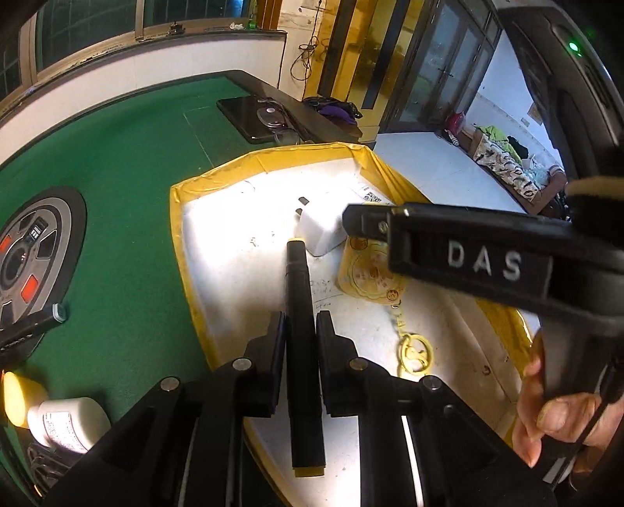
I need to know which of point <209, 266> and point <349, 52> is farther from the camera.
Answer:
point <349, 52>
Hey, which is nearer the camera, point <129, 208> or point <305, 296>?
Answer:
point <305, 296>
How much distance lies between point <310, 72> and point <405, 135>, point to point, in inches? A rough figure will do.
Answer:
67
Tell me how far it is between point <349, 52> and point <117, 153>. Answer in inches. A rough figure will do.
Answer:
53
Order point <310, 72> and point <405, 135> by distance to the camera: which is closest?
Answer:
point <310, 72>
